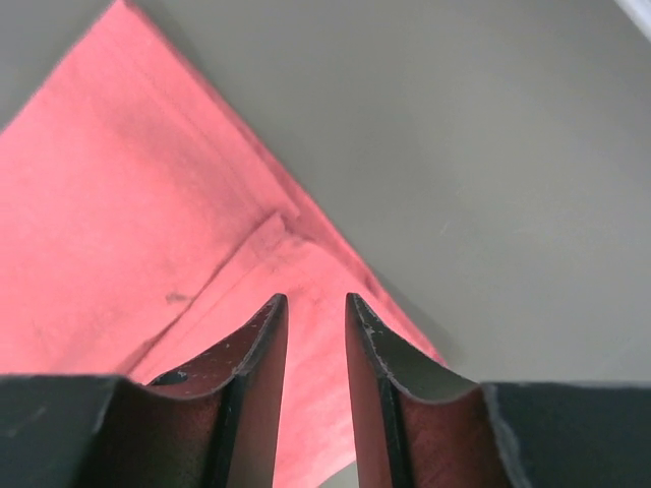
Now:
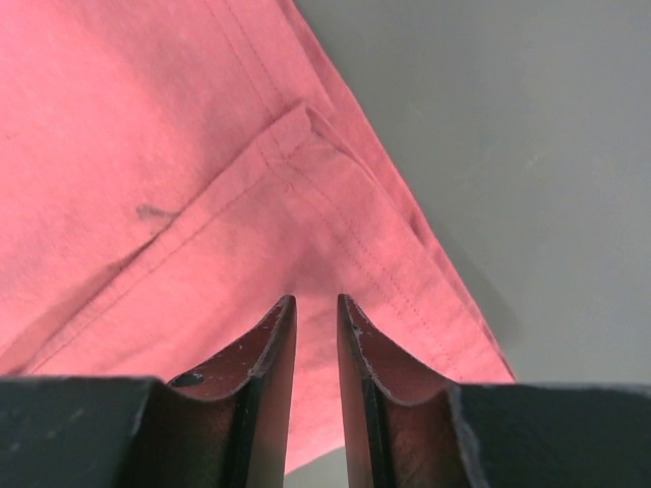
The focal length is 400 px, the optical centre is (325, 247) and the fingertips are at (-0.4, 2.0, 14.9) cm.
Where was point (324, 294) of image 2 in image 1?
[310, 341]
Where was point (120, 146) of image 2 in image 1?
[151, 254]
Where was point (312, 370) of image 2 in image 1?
[309, 404]
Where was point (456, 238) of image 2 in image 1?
[400, 289]
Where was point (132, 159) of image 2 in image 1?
[161, 261]
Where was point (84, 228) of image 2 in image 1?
[127, 315]
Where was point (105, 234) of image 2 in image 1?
[142, 318]
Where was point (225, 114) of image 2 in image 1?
[225, 224]
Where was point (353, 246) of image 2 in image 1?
[325, 305]
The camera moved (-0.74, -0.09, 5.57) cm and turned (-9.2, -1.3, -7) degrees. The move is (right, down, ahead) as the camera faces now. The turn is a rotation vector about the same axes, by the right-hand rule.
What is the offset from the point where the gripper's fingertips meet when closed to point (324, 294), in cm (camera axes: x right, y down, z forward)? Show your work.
Same point in image 1: (310, 341)
Lens distortion: small, but there's too little parallax to triangulate reliably
Estimated depth ≈ 15.6 cm
Right of the camera = (x - centre x) * depth / focal length = (324 - 325) * 15.6 / 400 = 0.0 cm
Down from the camera = (y - centre y) * depth / focal length = (294 - 247) * 15.6 / 400 = 1.8 cm
Offset = (right, down, depth) - fingertips = (0.0, 1.8, 15.6) - (-0.4, 2.0, 14.9) = (0.4, -0.2, 0.7) cm
If I closed now, would that point be between the fingertips? maybe
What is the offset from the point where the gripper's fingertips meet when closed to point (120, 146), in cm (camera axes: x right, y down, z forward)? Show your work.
Same point in image 1: (151, 254)
Lens distortion: small
Without the rotation = (151, 254) rotated by (9.2, 1.3, 7) degrees = (164, 169)
Parallax in x = 164 - 120 = 44 px
Pixels from centre = 164 - 325 = -161 px
Depth = (focal length * move right - pixels from centre * move ahead) / parallax = (400 * (-0.74) - (-161) * 5.57) / 44 = (-296 - (-896.77)) / 44 = 600.77 / 44 = 13.7 cm
Right of the camera = (x - centre x) * depth / focal length = (120 - 325) * 13.7 / 400 = -7.0 cm
Down from the camera = (y - centre y) * depth / focal length = (146 - 247) * 13.7 / 400 = -3.5 cm
Offset = (right, down, depth) - fingertips = (-7.0, -3.5, 13.7) - (-0.4, 2.0, 14.9) = (-6.6, -5.5, -1.2) cm
If I closed now, would that point be between the fingertips? no
